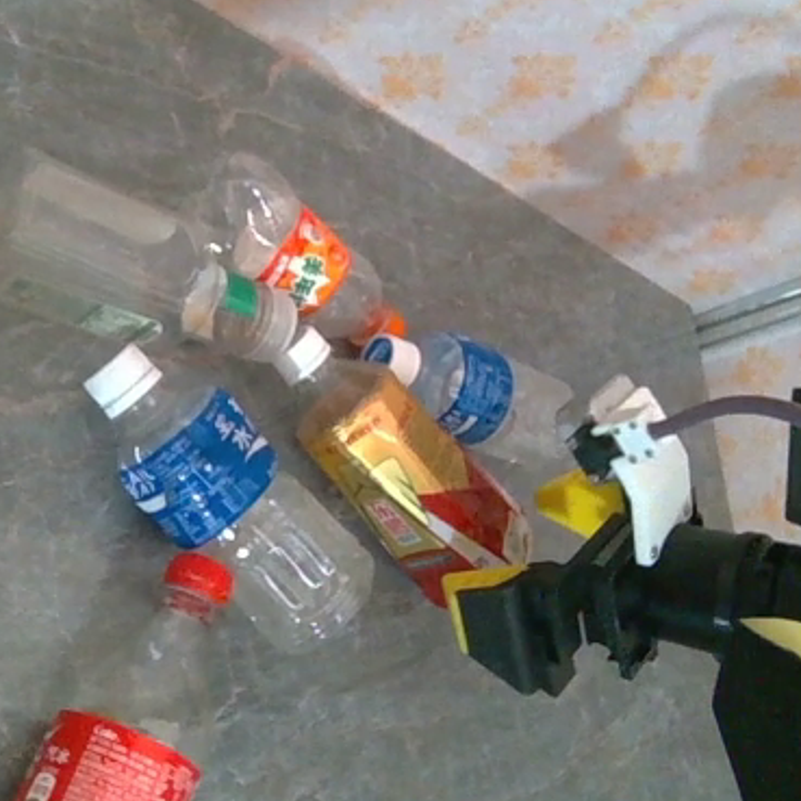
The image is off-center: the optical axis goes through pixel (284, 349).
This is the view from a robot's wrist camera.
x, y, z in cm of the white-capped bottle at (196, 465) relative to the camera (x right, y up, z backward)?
[-3.8, -5.0, -36.9]
